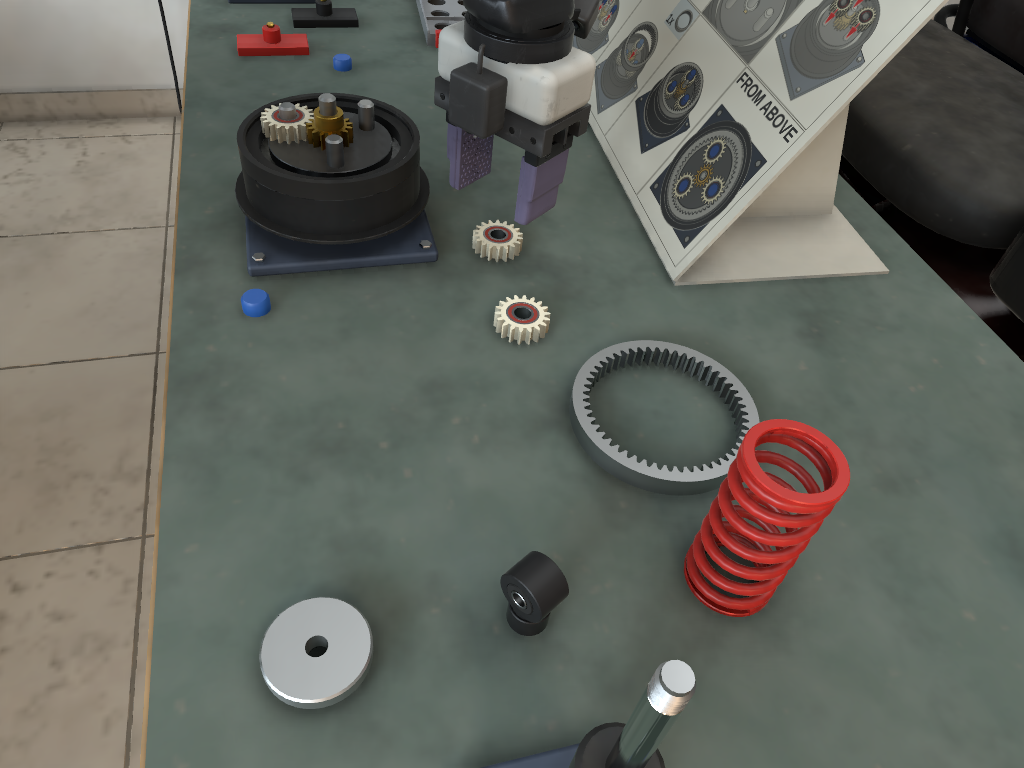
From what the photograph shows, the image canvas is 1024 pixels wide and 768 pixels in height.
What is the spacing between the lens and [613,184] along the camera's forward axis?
2.262 ft

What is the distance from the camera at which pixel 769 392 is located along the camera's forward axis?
0.523 metres

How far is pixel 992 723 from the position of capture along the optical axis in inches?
14.85

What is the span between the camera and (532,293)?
22.54 inches

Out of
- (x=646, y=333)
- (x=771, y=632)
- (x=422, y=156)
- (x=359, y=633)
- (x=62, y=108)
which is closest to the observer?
(x=359, y=633)

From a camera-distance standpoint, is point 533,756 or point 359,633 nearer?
point 533,756

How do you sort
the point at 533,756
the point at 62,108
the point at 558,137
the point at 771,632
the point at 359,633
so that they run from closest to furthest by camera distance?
the point at 533,756 → the point at 359,633 → the point at 771,632 → the point at 558,137 → the point at 62,108

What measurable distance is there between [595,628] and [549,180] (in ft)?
0.997

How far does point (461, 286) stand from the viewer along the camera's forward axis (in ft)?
1.871

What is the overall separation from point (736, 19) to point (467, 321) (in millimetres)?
337

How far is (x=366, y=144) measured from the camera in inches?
22.32

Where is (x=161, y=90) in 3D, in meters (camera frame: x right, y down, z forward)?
(-0.997, -0.835, 2.168)

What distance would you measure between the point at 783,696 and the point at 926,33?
3.367 feet

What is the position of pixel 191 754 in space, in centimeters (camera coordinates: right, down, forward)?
(-14.0, 16.2, 33.3)

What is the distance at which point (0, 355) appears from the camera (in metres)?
1.535

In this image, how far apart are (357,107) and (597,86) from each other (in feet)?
0.895

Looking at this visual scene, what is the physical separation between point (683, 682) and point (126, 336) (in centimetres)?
166.9

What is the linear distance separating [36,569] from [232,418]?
1.011 m

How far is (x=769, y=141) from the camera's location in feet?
1.802

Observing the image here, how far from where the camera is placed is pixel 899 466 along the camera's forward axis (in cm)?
48.8

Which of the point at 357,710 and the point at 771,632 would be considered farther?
the point at 771,632

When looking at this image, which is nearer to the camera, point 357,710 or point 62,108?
point 357,710

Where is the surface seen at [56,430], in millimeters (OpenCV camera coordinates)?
(-850, 87, 1421)
